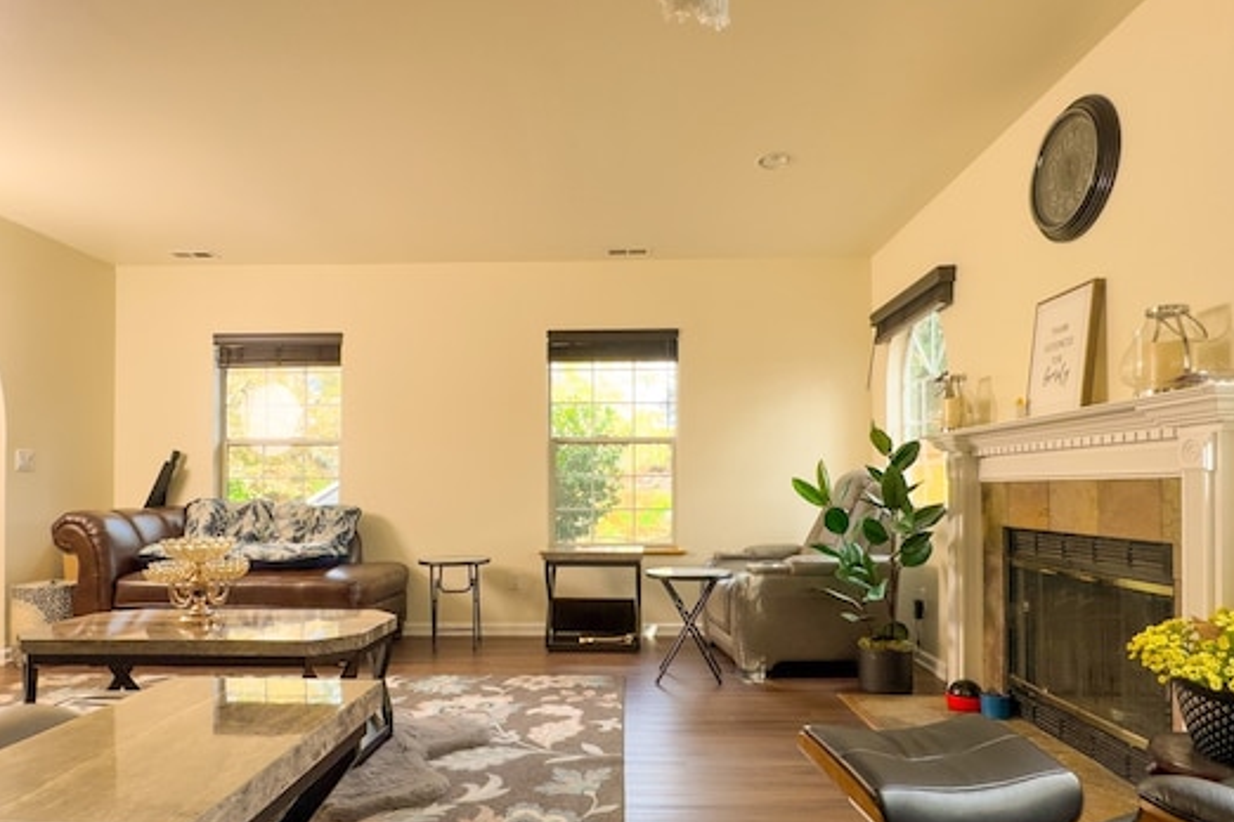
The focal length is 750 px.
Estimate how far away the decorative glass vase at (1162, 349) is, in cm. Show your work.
Endpoints: (1166, 303), (1166, 390)
Real size ≈ 26.4 cm
Size in pixels = 390 − 303 = 87 px
Distance = focal length × real size ÷ size in pixels = 750 × 26.4 ÷ 87 = 227.6 cm
